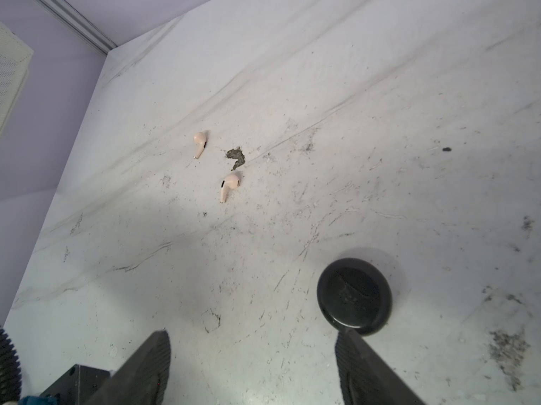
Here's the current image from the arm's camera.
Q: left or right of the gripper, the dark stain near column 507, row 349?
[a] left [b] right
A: b
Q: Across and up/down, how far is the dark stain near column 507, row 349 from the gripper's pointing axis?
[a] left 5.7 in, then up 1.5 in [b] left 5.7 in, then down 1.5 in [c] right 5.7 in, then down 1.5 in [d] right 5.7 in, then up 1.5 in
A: c
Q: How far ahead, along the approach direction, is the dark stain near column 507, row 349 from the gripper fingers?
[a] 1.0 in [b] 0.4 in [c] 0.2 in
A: a
